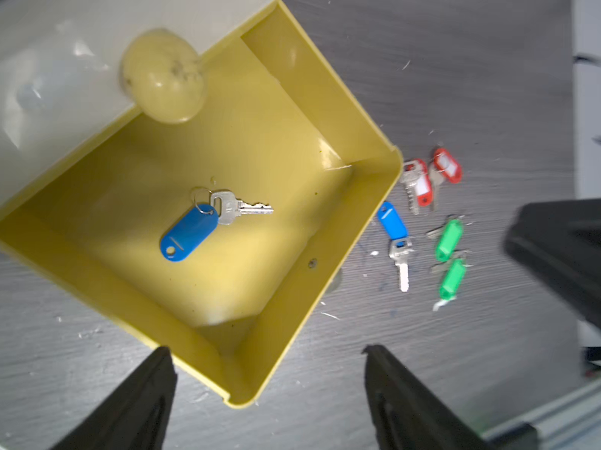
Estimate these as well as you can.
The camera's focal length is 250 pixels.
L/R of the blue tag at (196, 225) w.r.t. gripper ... left
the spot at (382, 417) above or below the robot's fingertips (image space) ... below
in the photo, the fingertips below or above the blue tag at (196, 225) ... below
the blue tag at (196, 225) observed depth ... 0.190 m
